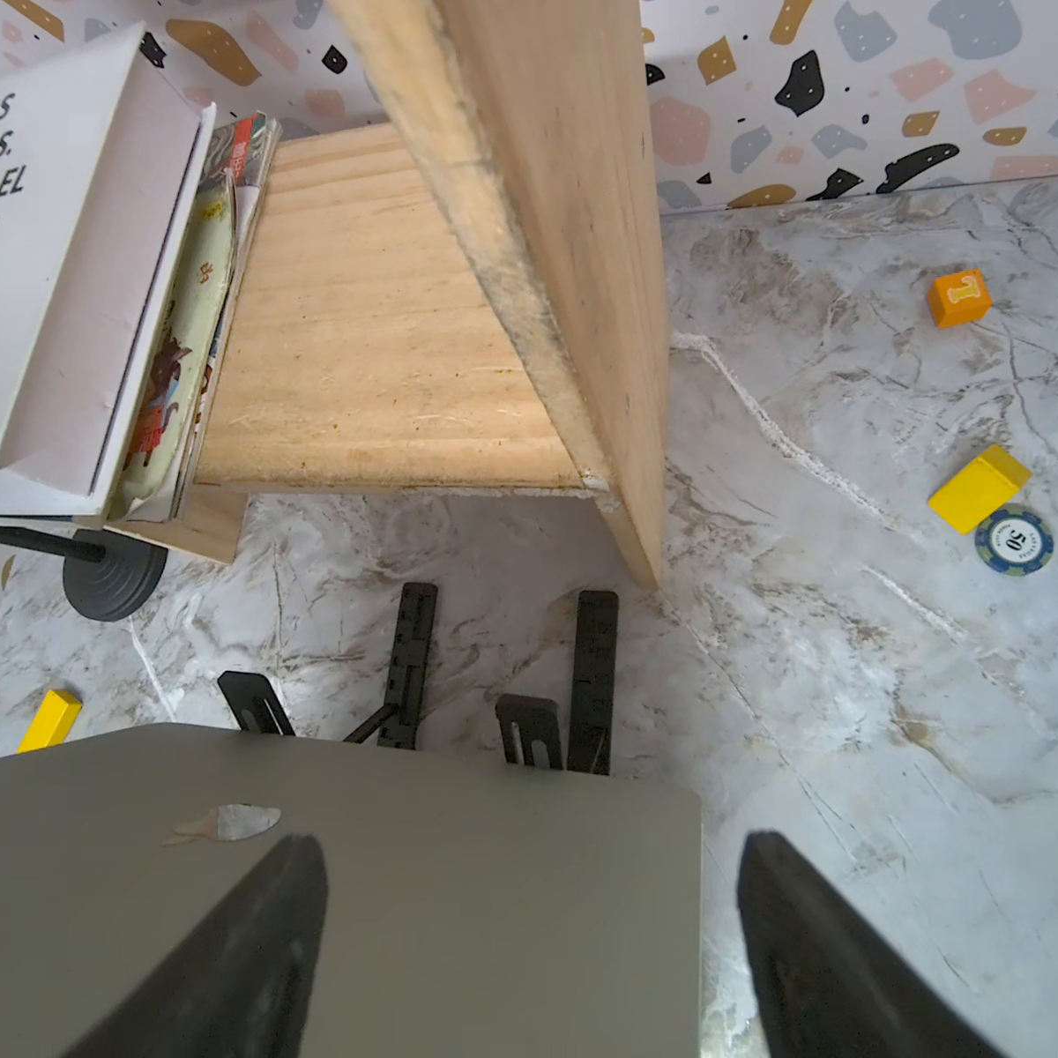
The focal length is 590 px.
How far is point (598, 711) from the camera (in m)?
0.414
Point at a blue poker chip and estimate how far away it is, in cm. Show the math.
Location: (1014, 538)
Edges: (987, 564), (1043, 519)
Apparent size = sqrt((1043 - 987)**2 + (564 - 519)**2) = 72 px
Physical size ~ 4.3 cm
Depth = focal length * physical size / apparent size = 590 * 4.3 / 72 = 35.2 cm
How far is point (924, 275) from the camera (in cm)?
44.2
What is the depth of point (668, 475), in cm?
45.5
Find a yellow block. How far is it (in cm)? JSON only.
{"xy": [979, 490], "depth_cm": 37.6}
